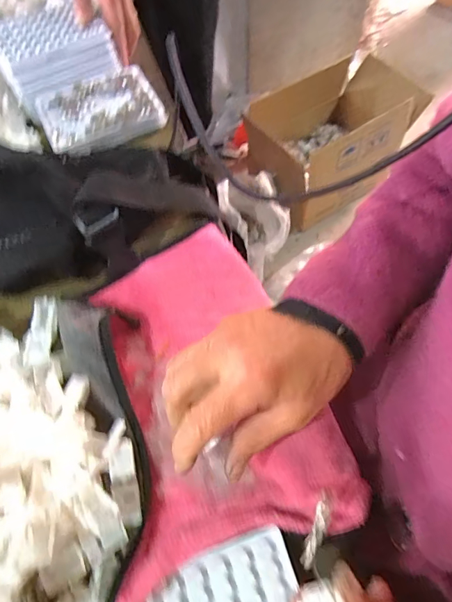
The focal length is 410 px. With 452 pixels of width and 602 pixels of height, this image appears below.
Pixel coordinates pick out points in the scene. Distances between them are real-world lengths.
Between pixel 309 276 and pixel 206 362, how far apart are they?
0.095 meters

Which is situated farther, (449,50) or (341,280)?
(449,50)

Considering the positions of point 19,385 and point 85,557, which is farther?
point 19,385

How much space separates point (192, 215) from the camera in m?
0.415

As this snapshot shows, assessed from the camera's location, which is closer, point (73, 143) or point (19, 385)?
point (19, 385)

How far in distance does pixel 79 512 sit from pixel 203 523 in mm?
83

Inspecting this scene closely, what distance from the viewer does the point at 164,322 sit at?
0.366 meters

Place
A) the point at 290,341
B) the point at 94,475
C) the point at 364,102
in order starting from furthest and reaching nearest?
the point at 364,102
the point at 94,475
the point at 290,341

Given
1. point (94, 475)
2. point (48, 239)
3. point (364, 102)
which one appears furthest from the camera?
point (364, 102)

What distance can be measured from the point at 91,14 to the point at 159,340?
0.402 meters

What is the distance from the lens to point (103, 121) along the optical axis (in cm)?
46.1

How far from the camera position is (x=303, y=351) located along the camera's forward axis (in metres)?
0.255

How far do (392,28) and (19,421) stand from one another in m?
2.274

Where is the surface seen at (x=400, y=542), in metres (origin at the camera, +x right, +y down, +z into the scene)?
(0.128, 0.176, 0.301)

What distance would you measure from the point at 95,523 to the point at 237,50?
1.637m

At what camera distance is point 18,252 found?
347 mm

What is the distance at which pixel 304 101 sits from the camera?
4.189ft

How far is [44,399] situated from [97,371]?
0.046 meters

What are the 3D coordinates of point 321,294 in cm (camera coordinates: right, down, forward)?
(6.5, -0.5, 27.4)

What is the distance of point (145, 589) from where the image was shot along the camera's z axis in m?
0.263

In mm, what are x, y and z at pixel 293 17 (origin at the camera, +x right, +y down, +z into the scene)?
(233, -977, 1392)

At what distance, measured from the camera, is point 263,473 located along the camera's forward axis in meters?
0.308

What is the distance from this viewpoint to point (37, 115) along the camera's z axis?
488mm
